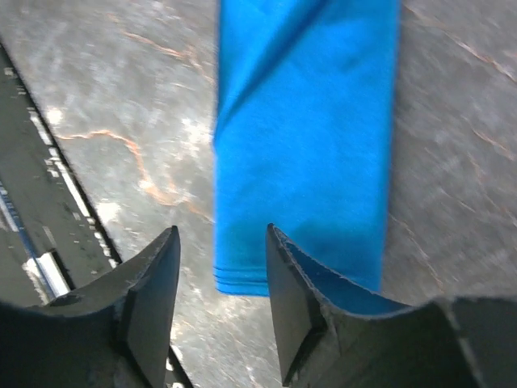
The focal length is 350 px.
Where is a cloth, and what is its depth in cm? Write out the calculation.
Location: (307, 50)
Edges: (214, 142), (389, 150)
Size in the image = √((389 - 214)² + (150 - 142)²) = 175 px
Actual size ≈ 8.6 cm
Distance = focal length × actual size / size in the image = 350 × 8.6 / 175 = 17.2 cm
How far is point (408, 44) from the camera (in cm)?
16.1
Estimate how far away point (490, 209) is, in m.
0.16
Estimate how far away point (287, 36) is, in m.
0.17
